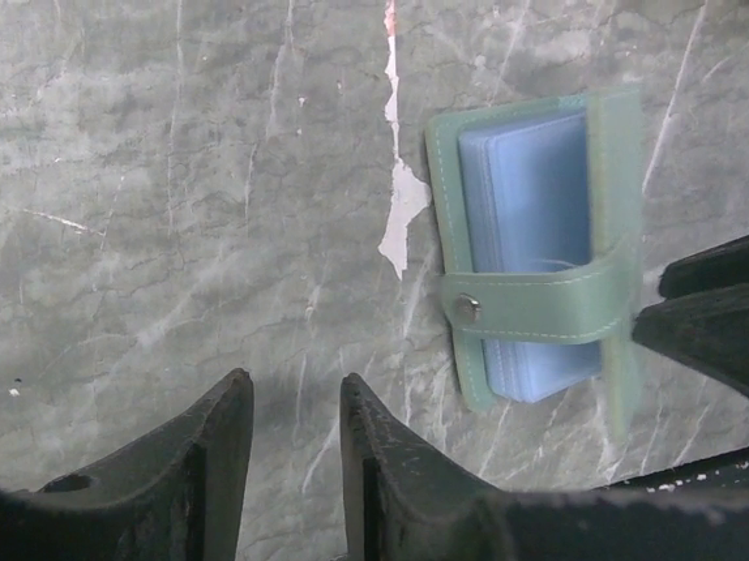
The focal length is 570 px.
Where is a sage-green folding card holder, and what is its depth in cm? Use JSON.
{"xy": [574, 305], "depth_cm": 15.2}
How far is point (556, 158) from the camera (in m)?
0.180
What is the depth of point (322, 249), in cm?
18.5
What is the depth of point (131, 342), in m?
0.170
